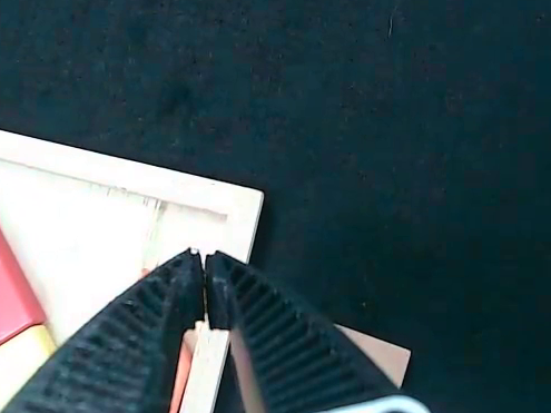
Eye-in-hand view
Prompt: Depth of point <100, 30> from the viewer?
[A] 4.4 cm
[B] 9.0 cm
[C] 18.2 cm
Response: C

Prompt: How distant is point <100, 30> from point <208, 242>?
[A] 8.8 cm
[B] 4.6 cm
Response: A

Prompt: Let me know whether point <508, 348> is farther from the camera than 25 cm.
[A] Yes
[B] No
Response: B

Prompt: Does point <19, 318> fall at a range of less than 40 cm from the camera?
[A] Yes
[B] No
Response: A

